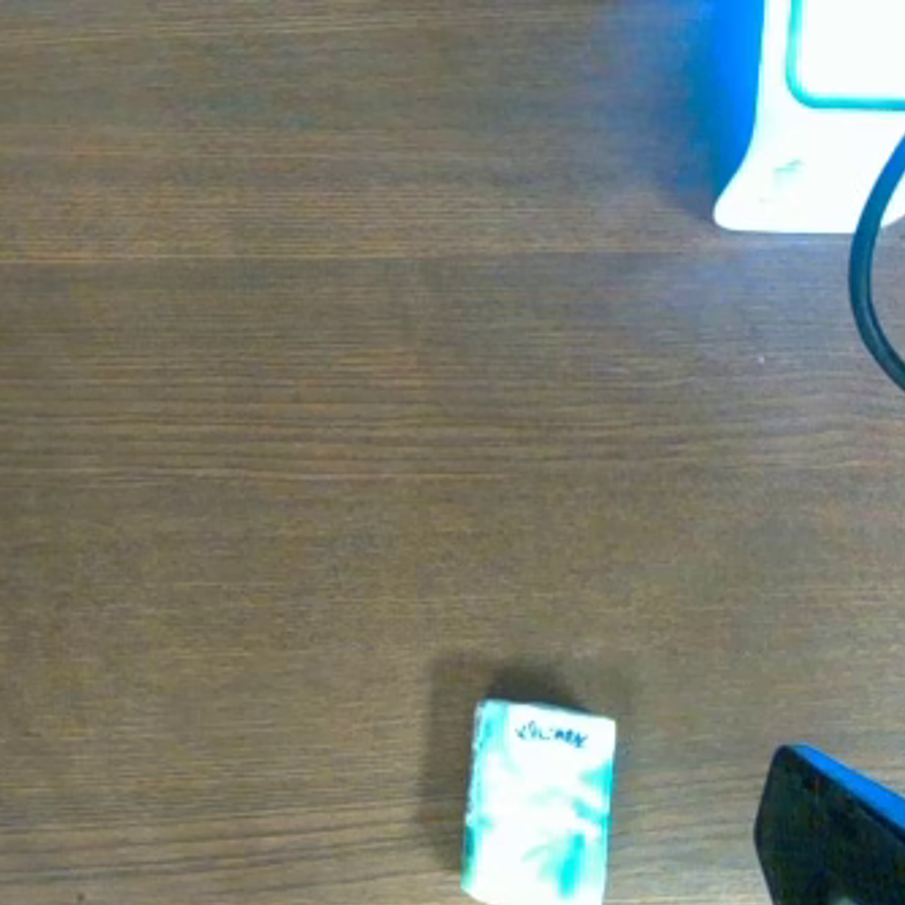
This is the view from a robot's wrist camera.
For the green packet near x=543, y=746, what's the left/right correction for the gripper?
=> About 8 cm to the right, I think.
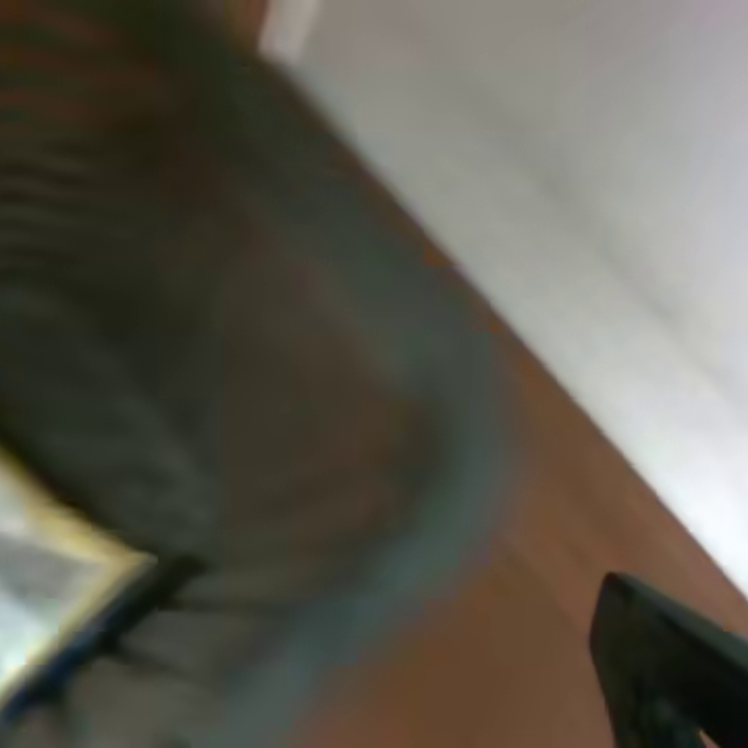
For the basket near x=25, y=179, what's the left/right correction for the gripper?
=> About 15 cm to the left, I think.
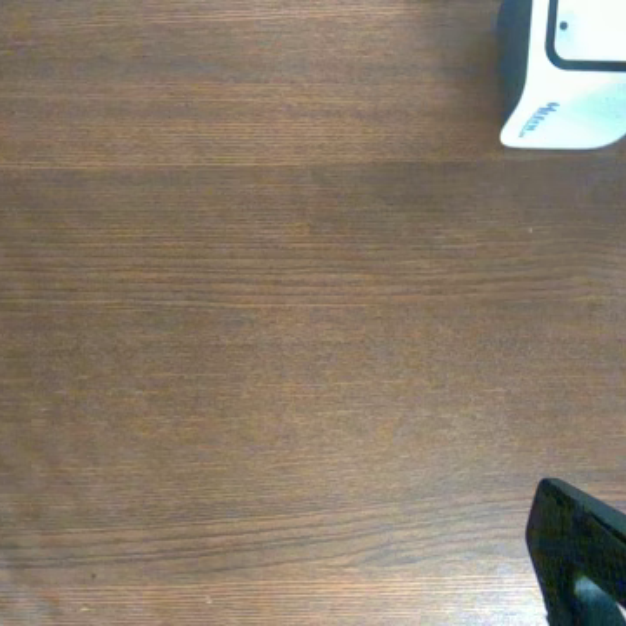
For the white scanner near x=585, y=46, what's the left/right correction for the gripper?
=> About 21 cm to the right, I think.
